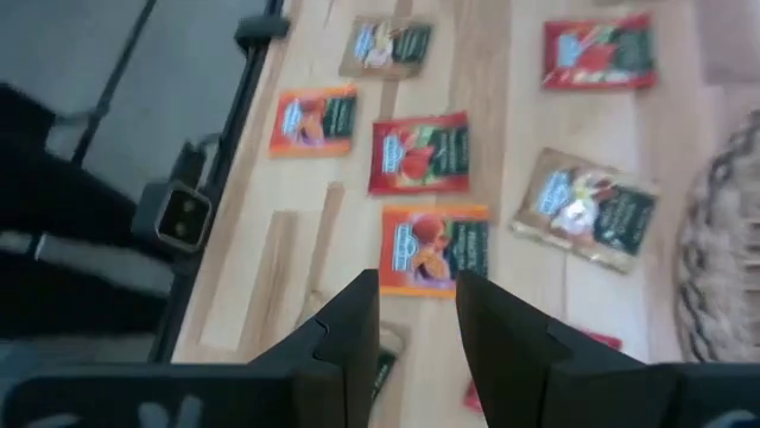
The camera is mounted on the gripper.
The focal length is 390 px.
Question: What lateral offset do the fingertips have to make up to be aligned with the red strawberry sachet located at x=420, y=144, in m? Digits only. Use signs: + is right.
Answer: +0.02

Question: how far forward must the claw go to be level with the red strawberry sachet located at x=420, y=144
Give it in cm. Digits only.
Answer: 21

